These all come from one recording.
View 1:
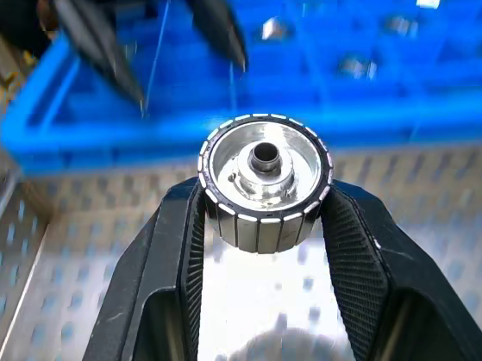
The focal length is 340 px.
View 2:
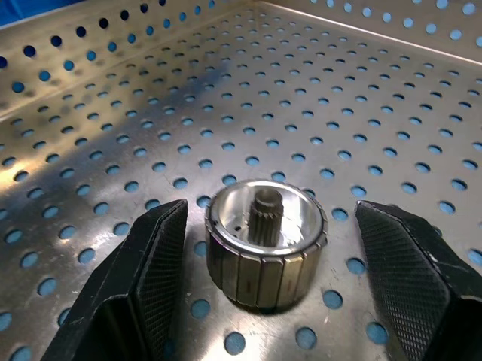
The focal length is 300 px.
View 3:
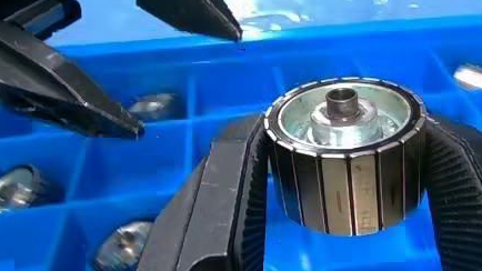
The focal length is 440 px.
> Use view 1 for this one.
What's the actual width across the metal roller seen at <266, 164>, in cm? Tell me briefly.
Looks like 3.3cm.
